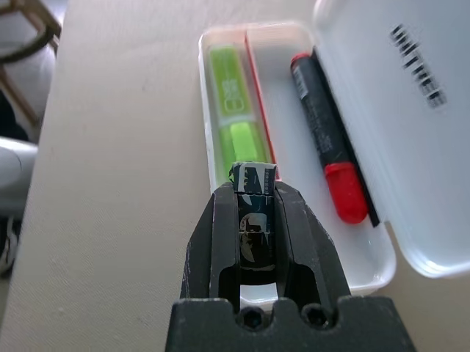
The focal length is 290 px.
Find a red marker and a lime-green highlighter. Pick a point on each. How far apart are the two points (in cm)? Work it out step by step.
Red marker: at (341, 176), depth ≈ 16.7 cm
Lime-green highlighter: at (242, 142), depth ≈ 18.4 cm
Difference across the image ≈ 6.0 cm
Depth difference = 18.4 − 16.7 = 1.7 cm
Total distance = √(difference across the image² + depth difference²) = √(6.0² + 1.7²) = 6.2 cm
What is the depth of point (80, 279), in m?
0.16
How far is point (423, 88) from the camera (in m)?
0.13
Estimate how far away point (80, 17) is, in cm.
25.3
